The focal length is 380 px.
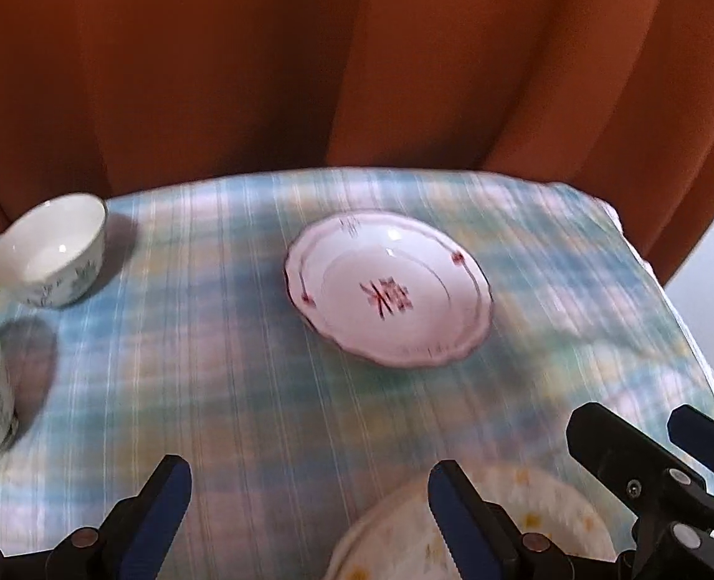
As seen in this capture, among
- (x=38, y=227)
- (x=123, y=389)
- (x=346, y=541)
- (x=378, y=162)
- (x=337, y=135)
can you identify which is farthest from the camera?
(x=378, y=162)

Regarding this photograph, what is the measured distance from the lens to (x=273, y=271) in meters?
0.345

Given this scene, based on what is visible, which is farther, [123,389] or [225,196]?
[225,196]

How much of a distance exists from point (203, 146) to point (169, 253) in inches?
5.53

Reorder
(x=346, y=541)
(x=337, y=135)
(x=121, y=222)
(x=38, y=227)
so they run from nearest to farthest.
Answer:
(x=346, y=541) → (x=38, y=227) → (x=121, y=222) → (x=337, y=135)

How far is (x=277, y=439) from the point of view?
0.239 meters

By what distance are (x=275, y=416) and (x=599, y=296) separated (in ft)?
1.330

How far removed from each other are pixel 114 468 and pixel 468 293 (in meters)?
0.313

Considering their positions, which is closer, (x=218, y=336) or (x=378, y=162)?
(x=218, y=336)

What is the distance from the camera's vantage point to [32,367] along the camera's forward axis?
0.234 m

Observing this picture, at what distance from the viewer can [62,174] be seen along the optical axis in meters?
0.341

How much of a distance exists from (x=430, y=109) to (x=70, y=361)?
1.535ft

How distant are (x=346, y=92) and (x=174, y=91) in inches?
7.11

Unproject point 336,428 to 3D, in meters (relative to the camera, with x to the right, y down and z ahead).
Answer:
(-0.013, 0.095, 0.252)

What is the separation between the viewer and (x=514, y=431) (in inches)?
10.68

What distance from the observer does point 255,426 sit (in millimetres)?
243

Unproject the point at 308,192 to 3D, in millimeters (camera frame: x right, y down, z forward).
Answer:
(-53, -113, 430)

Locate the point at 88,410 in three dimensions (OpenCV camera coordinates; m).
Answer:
(-0.198, 0.083, 0.222)

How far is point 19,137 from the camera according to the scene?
10.91 inches

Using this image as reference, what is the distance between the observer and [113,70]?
28.3 cm

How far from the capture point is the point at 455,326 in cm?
30.7
